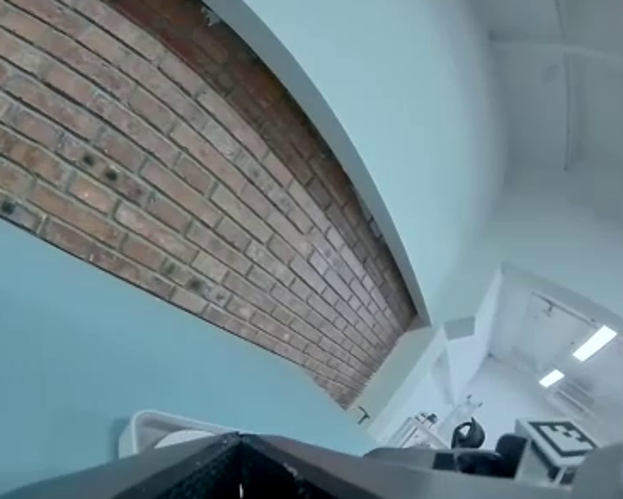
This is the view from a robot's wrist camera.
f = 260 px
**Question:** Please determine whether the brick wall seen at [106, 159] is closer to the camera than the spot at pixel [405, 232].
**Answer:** yes

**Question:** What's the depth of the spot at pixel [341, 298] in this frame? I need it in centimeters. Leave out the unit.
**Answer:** 122.3

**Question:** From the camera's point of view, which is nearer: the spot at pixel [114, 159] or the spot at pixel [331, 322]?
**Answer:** spot at pixel [114, 159]

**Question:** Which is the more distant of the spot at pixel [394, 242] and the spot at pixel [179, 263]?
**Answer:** spot at pixel [394, 242]

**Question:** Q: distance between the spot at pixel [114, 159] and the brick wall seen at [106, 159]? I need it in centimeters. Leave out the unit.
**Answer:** 2.0

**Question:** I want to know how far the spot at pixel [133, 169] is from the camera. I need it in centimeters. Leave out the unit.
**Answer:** 52.9

